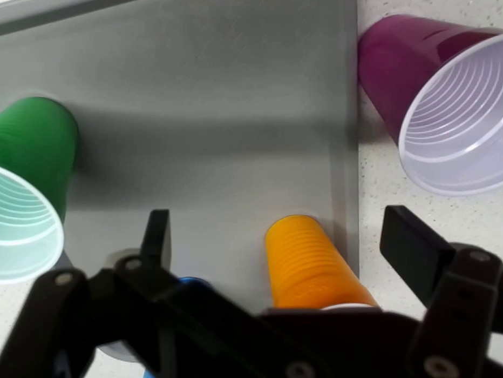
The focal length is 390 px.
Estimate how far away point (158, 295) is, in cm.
9.6
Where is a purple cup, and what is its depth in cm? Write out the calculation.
Position in the image: (417, 71)
Edges: (451, 24), (451, 194)
Size in pixels = 194 - 24 = 170 px
Actual size ≈ 9.6 cm
Distance from the camera = focal length * actual size / size in pixels = 390 * 9.6 / 170 = 22.0 cm
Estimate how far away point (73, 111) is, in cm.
31.0
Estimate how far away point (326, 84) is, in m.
0.305
